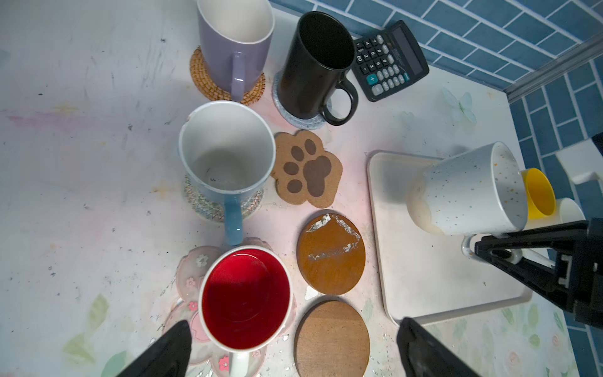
[request] Left/right offset of the flowery coaster at pixel 192,280 with respect to the end effector?
(A) right by 0.117 metres
(B) left by 0.117 metres
[reply] B
[request] 0.08 metres forward along the gripper axis — would that still leave it short of the flowery coaster at pixel 192,280?
(A) Yes
(B) No
[reply] A
